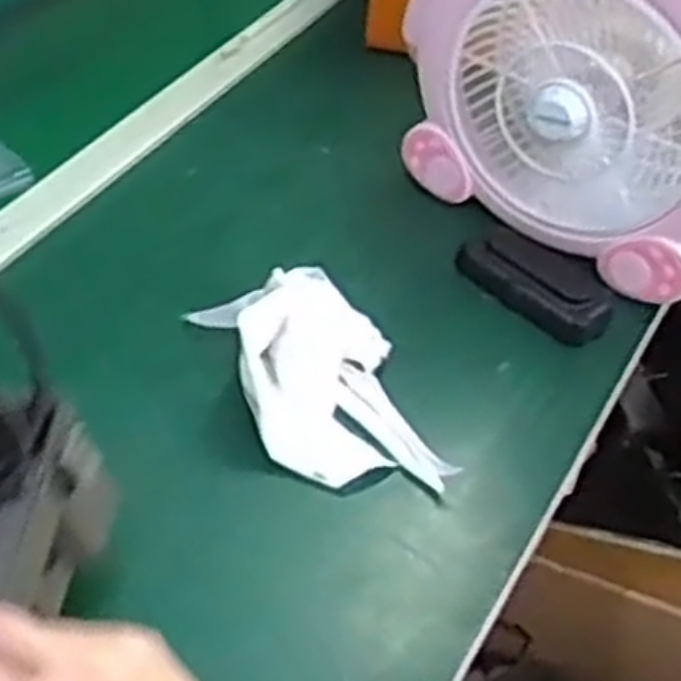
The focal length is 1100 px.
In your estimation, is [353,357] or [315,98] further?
[315,98]

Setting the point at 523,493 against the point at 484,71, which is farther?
the point at 484,71

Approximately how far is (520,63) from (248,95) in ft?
0.812

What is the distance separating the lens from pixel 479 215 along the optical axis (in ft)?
2.667

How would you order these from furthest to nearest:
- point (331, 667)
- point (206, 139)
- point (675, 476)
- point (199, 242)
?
point (675, 476)
point (206, 139)
point (199, 242)
point (331, 667)

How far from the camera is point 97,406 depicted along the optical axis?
0.665m

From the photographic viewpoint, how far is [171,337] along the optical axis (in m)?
0.667

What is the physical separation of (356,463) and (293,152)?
1.000ft

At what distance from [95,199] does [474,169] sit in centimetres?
27.7

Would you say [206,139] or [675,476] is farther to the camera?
[675,476]

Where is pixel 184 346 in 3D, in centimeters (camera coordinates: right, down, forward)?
(-9.5, 0.4, 66.5)

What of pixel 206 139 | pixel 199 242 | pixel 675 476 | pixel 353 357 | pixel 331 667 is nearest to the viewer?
pixel 331 667

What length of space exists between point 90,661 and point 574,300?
1.440 ft

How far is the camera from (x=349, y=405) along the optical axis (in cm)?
69.3

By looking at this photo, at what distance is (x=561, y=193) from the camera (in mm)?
802

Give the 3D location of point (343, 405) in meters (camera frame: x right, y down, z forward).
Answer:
(0.001, 0.039, 0.693)

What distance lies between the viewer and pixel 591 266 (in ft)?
2.588

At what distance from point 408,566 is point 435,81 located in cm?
35.7

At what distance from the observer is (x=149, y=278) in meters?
0.705

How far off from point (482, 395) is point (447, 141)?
20.2cm

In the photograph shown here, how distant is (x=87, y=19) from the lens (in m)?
1.760

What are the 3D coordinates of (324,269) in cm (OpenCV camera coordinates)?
(-1.1, -5.0, 76.4)

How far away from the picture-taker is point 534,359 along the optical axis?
2.449 ft
